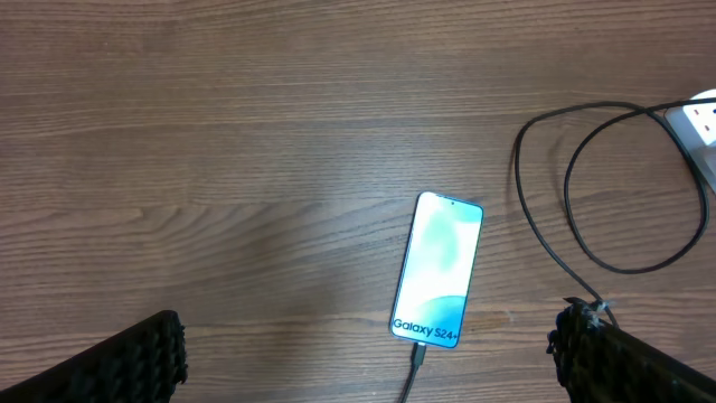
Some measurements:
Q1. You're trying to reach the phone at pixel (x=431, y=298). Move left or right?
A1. Right, I think.

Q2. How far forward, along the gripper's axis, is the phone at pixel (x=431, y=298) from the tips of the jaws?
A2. Something like 23.4 cm.

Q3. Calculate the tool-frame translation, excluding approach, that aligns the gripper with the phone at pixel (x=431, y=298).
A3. It's 7.7 cm to the right and 19.1 cm down.

